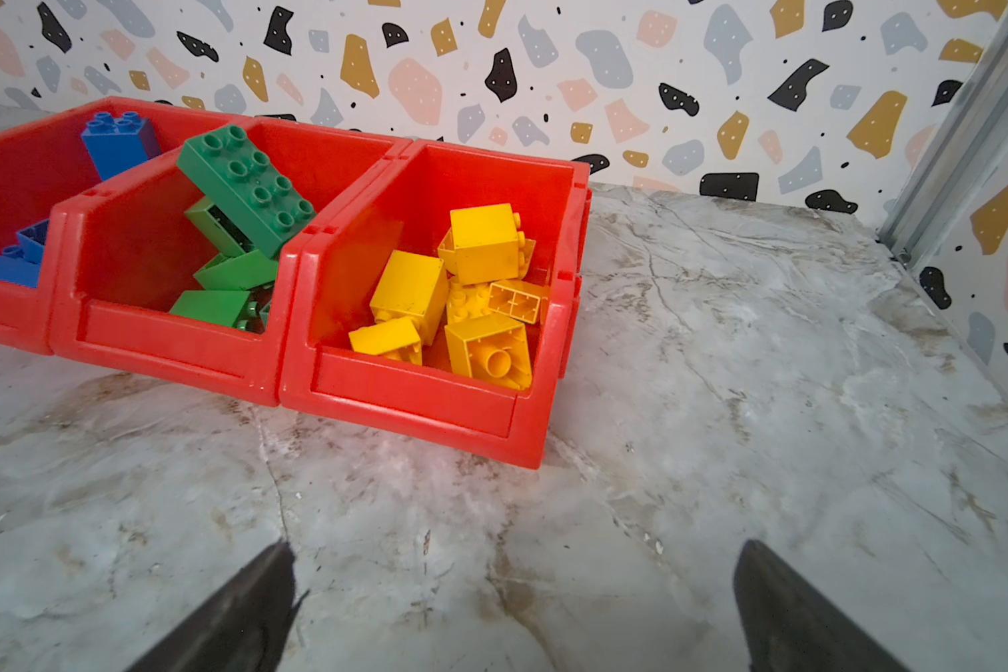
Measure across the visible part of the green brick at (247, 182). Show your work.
Physical size ~ 3.5 cm
Opposite edges: (220, 208), (270, 161)
Size in pixels = sqrt((270 - 220)**2 + (208 - 161)**2) = 69 px
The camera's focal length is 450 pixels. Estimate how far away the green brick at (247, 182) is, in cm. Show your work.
Distance from the camera = focal length * physical size / size in pixels = 450 * 3.5 / 69 = 22.8 cm
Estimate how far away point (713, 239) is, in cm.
38.6
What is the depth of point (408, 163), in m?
0.273
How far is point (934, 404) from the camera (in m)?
0.261
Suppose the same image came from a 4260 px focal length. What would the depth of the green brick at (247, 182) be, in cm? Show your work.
Distance from the camera = focal length * physical size / size in pixels = 4260 * 3.5 / 69 = 216.1 cm
